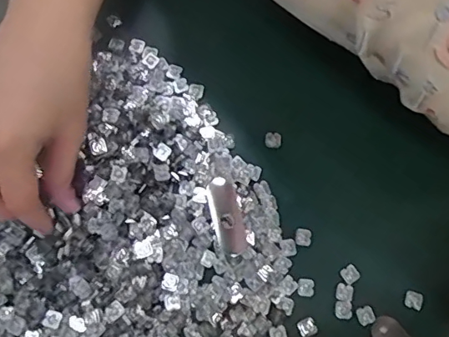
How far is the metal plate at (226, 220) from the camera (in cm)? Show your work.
Edge pixels: (217, 176), (236, 255)
Physical size ≈ 5.3 cm
Apparent size = √((236 − 217)² + (255 − 176)²) = 81 px
Focal length ≈ 490 px
Distance = focal length × physical size ÷ apparent size = 490 × 5.3 ÷ 81 = 32.1 cm
